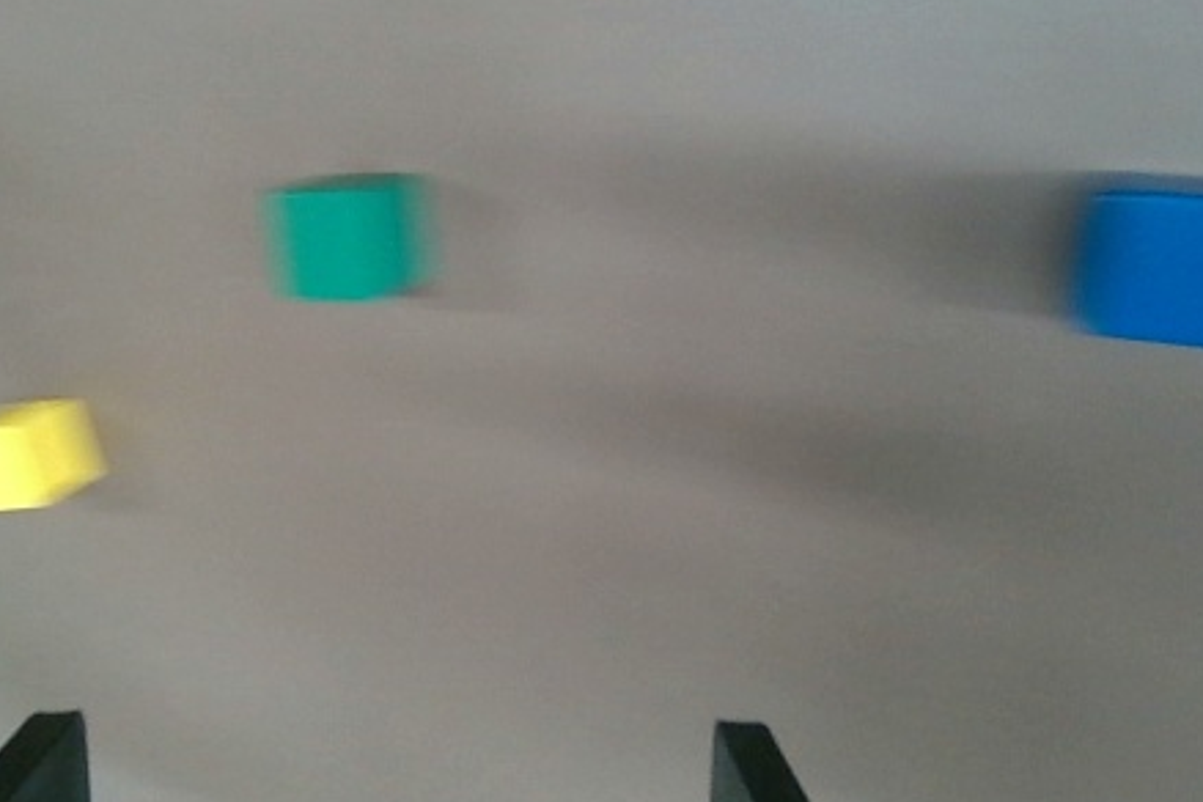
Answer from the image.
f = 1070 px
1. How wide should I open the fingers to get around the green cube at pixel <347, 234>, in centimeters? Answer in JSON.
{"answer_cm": 7.1}
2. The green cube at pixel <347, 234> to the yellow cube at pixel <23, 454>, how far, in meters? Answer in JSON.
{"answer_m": 0.247}
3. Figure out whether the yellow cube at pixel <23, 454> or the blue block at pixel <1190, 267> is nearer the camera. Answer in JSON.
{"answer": "blue block"}
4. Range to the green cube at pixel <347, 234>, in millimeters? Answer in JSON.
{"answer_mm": 455}
